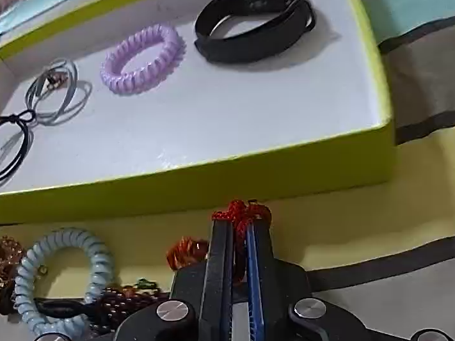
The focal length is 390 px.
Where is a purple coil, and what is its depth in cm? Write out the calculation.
Location: (150, 75)
Edges: (104, 82), (180, 39)
Apparent span = sqrt((180 - 104)^2 + (82 - 39)^2) = 87 px
Physical span: about 5.2 cm
Depth = focal length * physical span / apparent span = 390 * 5.2 / 87 = 23.3 cm
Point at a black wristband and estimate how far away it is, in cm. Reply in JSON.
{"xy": [239, 45], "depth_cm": 19.2}
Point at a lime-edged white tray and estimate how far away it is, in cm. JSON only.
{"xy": [300, 121], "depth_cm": 16.8}
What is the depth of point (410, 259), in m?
0.118
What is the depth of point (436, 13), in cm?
17.9
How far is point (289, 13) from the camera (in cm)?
18.7
